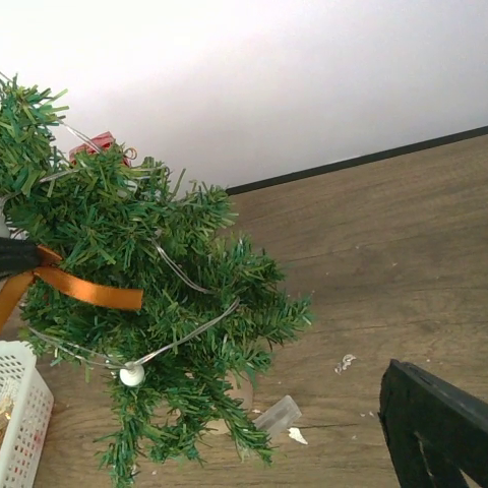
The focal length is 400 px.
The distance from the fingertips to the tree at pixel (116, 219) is 15.9cm.
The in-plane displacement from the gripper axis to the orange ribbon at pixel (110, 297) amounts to 4.7cm left and 4.9cm down.
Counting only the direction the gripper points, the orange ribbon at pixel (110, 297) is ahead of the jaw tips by 11.6cm.
